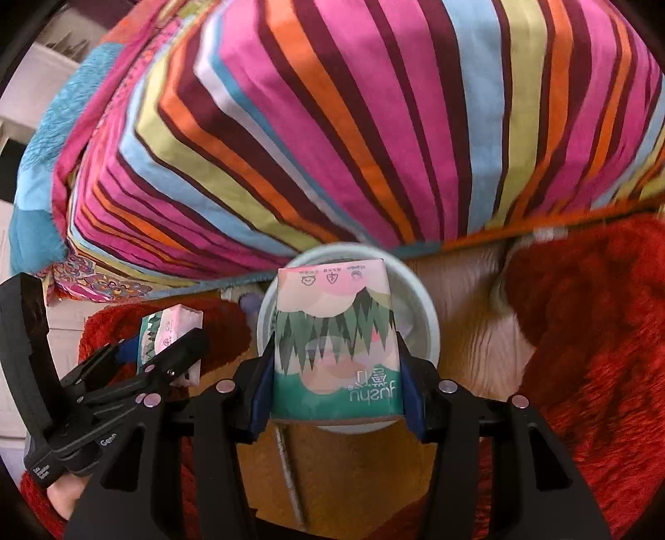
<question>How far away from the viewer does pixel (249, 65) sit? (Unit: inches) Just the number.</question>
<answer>4.1</answer>
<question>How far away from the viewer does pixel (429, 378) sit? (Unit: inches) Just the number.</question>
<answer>3.1</answer>
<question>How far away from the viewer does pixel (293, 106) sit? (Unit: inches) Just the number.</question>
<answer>5.2</answer>
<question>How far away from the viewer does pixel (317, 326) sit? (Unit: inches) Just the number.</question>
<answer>3.9</answer>
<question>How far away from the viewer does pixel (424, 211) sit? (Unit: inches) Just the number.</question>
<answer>9.8</answer>
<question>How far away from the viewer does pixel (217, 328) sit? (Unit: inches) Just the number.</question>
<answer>15.1</answer>
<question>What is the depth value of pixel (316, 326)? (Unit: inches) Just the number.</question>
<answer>3.9</answer>
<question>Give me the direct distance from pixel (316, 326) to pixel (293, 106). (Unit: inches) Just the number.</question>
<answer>5.2</answer>
